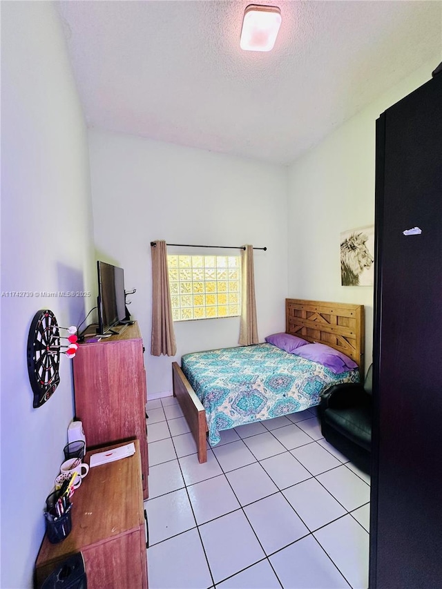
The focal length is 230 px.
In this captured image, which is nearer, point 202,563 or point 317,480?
point 202,563

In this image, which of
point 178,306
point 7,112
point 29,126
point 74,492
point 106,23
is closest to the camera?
point 7,112

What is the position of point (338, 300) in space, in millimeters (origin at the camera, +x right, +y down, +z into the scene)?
(1502, 70, 2922)

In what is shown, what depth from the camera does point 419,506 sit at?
0.80 meters

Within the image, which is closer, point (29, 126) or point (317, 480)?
point (29, 126)

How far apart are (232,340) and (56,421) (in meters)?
2.63

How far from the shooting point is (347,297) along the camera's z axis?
2.80 metres

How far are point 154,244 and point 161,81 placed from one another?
1.60 metres

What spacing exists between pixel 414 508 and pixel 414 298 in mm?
743

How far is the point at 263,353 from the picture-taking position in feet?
10.3

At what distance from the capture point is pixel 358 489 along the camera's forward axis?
66.4 inches

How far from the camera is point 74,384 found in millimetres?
1431

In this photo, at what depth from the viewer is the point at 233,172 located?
3.41 m

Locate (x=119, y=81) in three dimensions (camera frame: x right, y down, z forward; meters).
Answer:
(-0.92, -1.94, 2.09)

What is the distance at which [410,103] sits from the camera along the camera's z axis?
2.64ft

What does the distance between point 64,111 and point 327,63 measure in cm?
211

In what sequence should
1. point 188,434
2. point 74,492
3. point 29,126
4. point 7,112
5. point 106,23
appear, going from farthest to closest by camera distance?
point 188,434
point 106,23
point 74,492
point 29,126
point 7,112

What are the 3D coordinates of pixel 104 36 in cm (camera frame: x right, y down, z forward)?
(-86, -190, 169)

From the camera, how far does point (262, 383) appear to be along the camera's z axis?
89.5 inches

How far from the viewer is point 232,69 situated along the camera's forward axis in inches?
77.4

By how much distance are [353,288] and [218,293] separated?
1796 millimetres

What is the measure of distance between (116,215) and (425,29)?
320 centimetres

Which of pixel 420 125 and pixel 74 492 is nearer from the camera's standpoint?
pixel 420 125
